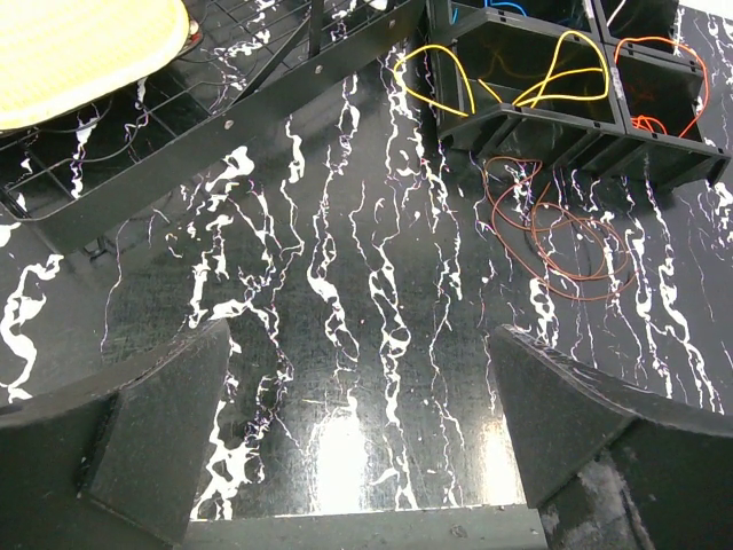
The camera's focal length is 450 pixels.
The 3D distance between the spot at pixel (171, 338) and the spot at pixel (302, 237) comes to 5.3 inches.
The 3D distance between the spot at pixel (267, 44) and the spot at pixel (535, 371) comes to 17.7 inches.
The 3D distance between the spot at pixel (108, 531) and the spot at pixel (417, 512) comes to 12.2 inches.
